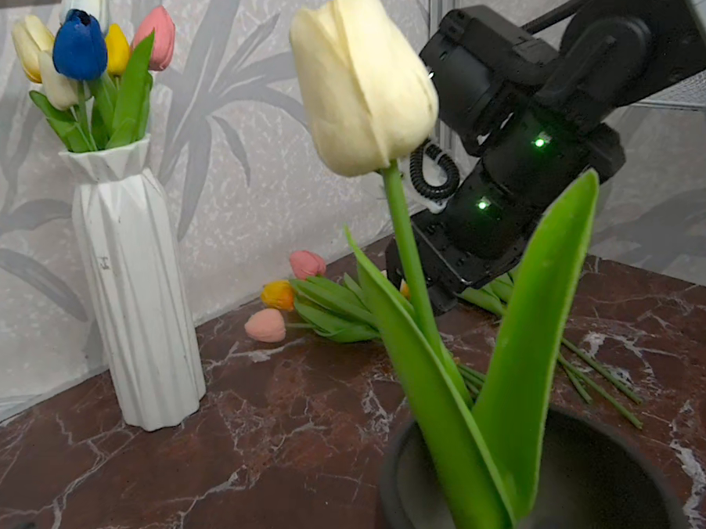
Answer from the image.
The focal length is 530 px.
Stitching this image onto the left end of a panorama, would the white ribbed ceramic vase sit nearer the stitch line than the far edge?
no

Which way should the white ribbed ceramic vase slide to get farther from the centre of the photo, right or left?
left

